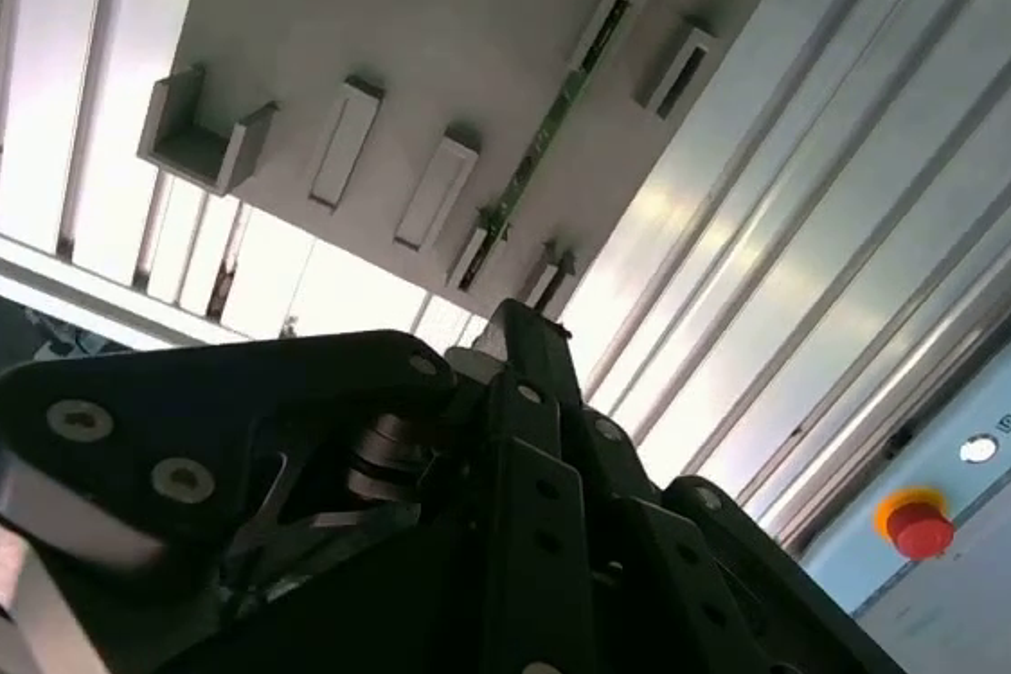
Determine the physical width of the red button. Somewhere near 3.1 centimeters.
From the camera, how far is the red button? That's 36.1 centimeters.
